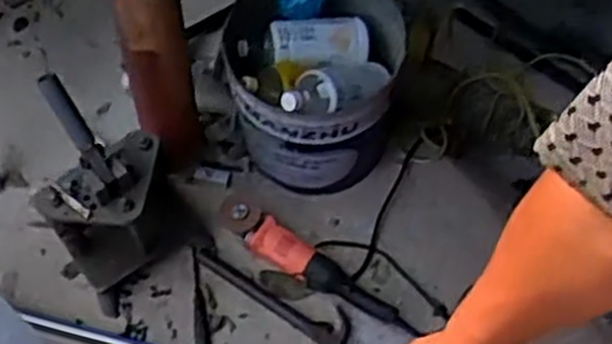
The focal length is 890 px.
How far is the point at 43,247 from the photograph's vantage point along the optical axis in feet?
5.293

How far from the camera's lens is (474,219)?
1.594 meters

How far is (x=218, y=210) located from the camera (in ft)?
5.490

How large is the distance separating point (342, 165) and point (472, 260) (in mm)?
280

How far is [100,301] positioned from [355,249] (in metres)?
0.460

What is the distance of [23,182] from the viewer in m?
1.668

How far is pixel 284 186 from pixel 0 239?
537 millimetres

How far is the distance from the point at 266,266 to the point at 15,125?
0.630 metres

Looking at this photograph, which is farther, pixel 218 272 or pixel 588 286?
pixel 218 272

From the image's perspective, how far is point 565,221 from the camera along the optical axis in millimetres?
508

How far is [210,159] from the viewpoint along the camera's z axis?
167.9 cm

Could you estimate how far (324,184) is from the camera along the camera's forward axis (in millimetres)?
1611

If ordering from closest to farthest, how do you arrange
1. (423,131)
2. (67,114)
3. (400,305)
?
(67,114) < (400,305) < (423,131)

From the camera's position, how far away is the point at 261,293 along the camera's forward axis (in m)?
1.557

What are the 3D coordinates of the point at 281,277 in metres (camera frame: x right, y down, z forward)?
(-0.043, 0.184, 1.547)

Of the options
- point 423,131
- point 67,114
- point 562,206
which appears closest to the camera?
point 562,206

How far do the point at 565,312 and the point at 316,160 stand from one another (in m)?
0.975

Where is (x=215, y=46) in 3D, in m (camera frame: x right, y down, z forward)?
(-0.175, -0.244, 1.711)

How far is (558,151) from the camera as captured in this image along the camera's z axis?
0.424 m

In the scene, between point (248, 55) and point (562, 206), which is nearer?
point (562, 206)

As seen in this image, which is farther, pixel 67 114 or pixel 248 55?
pixel 248 55

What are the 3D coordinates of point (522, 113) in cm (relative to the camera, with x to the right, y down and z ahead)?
(43.3, -11.7, 180.4)

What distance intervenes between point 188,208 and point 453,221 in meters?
0.486
